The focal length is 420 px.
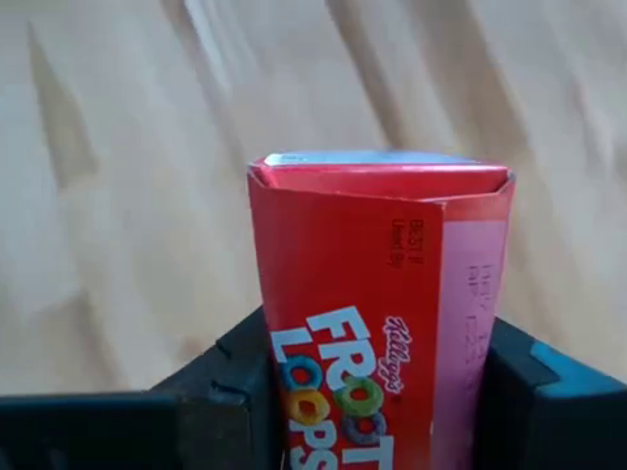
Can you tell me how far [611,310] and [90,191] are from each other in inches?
13.72

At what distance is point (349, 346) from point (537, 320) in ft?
0.806

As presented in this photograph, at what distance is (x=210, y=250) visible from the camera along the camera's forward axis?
11.00 inches

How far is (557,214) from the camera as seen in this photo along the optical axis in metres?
0.267

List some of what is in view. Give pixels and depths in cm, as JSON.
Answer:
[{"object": "red cereal box", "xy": [378, 313], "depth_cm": 6.4}]

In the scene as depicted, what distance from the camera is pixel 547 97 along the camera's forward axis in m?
0.271

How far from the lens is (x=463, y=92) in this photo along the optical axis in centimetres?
27.4

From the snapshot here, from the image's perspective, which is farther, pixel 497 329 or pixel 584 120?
pixel 584 120

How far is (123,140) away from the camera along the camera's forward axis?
11.26 inches

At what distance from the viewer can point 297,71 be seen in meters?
0.281

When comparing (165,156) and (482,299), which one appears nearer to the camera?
(482,299)

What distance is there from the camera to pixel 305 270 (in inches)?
2.51

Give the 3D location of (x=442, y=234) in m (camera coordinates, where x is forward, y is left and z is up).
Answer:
(0.059, -0.018, 0.000)

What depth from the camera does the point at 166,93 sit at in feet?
0.937

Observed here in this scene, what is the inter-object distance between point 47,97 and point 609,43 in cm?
37.6

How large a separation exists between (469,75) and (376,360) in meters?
0.260

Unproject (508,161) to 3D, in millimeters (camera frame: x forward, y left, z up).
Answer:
(270, -127, 48)

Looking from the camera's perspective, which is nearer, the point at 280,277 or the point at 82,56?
the point at 280,277
